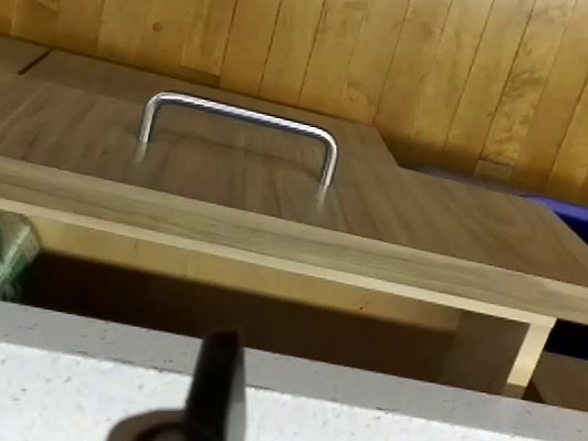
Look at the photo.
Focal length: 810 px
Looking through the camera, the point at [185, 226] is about 38.1 cm away.
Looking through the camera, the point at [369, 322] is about 51.1 cm away.
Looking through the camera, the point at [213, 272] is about 49.2 cm away.
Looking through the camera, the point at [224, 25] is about 114.4 cm away.
